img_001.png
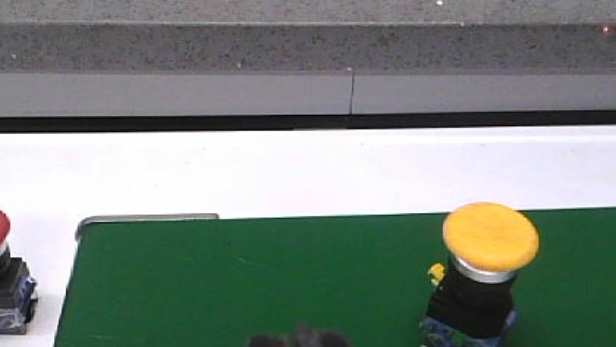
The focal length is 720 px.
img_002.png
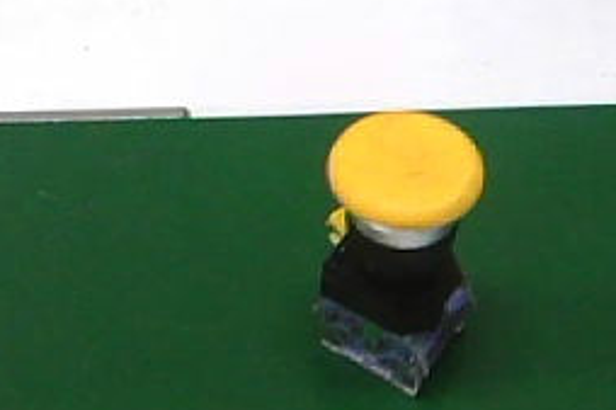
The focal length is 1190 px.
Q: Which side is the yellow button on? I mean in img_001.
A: right
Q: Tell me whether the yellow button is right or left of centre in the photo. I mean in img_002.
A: right
